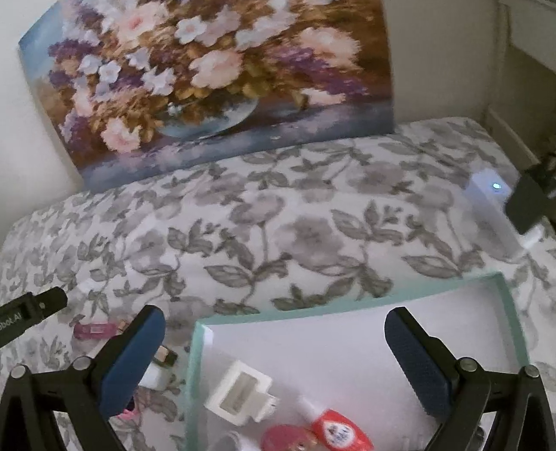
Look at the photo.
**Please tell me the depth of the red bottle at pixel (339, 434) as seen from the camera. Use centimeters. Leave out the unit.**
14.6

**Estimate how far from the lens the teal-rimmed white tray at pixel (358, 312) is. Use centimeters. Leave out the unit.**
21.3

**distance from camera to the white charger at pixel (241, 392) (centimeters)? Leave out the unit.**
17.7

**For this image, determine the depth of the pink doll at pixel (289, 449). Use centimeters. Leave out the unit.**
13.6

